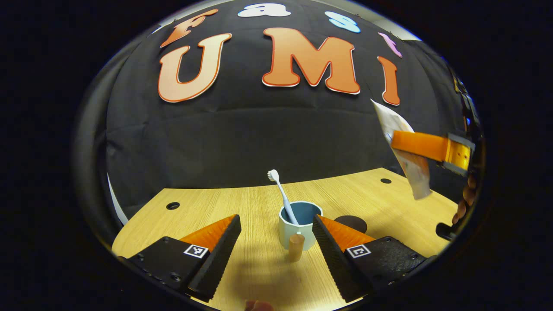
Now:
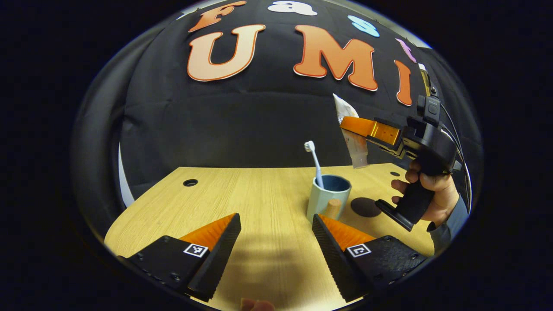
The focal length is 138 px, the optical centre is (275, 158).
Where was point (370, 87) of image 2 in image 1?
[352, 90]
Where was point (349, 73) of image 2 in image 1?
[326, 77]
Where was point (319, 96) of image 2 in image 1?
[294, 107]
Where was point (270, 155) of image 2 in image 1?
[247, 174]
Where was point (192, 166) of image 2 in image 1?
[176, 187]
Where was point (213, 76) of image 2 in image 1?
[182, 96]
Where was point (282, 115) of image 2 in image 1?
[255, 132]
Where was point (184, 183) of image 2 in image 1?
[167, 206]
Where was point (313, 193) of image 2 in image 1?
[280, 223]
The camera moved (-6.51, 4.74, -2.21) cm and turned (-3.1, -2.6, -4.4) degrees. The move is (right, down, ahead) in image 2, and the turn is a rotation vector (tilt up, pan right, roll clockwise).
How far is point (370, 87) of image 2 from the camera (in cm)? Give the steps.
In image 1: (352, 90)
Lens distortion: too large to triangulate
Estimated depth ≈ 42.1 cm
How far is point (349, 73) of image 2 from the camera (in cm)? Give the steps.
In image 1: (326, 77)
Lens distortion: too large to triangulate
Estimated depth ≈ 39.6 cm
